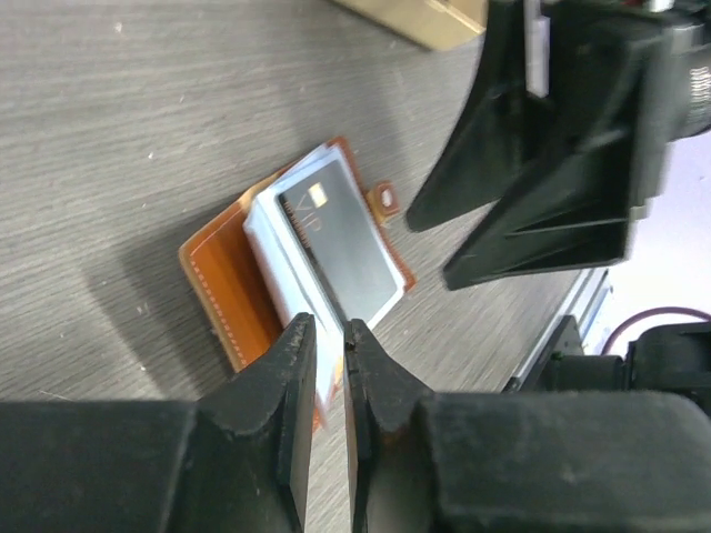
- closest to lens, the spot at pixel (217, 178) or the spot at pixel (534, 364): spot at pixel (217, 178)
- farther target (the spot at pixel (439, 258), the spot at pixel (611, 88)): spot at pixel (439, 258)
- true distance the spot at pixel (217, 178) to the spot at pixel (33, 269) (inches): 3.4
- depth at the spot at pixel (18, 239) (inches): 6.1
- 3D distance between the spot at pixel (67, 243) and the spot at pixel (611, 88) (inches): 7.8
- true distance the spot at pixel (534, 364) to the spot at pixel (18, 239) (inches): 17.2
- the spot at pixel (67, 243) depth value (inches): 6.5
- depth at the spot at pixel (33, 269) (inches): 6.2
